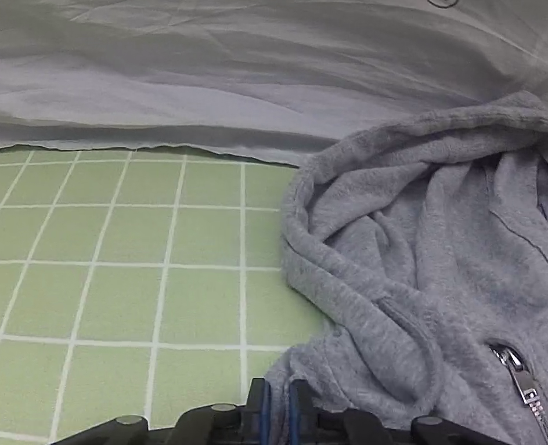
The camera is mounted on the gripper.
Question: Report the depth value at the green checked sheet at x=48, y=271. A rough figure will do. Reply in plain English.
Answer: As far as I can tell, the green checked sheet at x=48, y=271 is 20 cm from the camera.

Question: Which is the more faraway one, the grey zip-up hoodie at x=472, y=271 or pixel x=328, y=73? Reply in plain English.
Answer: Seen from the camera, of the grey zip-up hoodie at x=472, y=271 and pixel x=328, y=73 the further one is pixel x=328, y=73.

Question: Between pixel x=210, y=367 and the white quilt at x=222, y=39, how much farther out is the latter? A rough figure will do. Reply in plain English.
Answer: The distance from the camera to the white quilt at x=222, y=39 exceeds that to pixel x=210, y=367 by 10 cm.

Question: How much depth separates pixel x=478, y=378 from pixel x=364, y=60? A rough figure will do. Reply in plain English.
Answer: In this image, pixel x=364, y=60 is behind pixel x=478, y=378 by roughly 14 cm.

